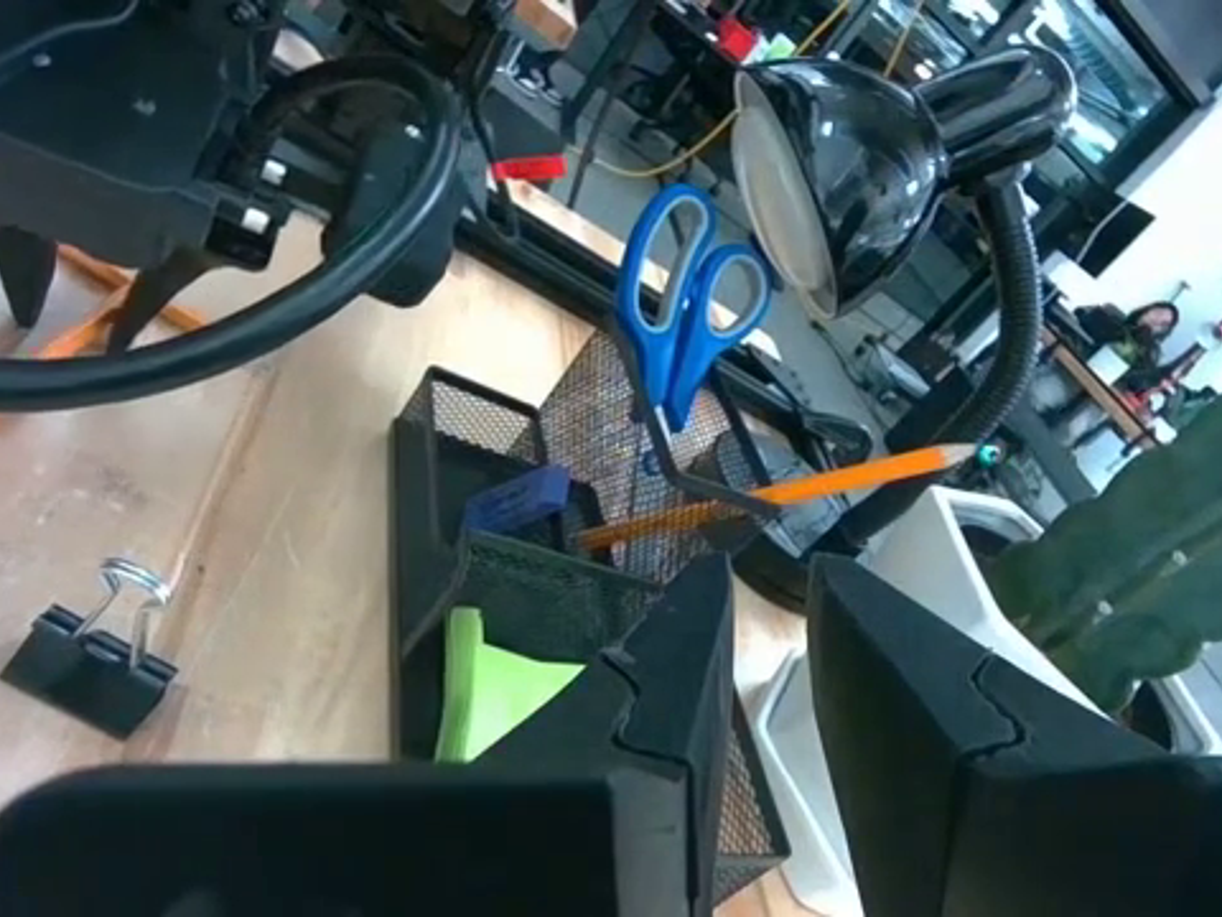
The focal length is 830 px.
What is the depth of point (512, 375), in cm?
45.0
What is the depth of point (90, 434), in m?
0.260
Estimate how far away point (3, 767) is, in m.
0.186
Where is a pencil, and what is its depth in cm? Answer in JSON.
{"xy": [927, 459], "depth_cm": 30.0}
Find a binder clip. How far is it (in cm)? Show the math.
Pixel: (90, 673)
Endpoints: (52, 609), (166, 686)
Span in the image = sqrt((166 - 52)**2 + (686 - 609)**2) = 138 px
Real span ~ 3.2 cm
Distance from the camera = focal length * real span / span in the image = 830 * 3.2 / 138 = 19.2 cm
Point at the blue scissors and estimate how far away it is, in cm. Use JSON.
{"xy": [678, 342], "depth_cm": 34.9}
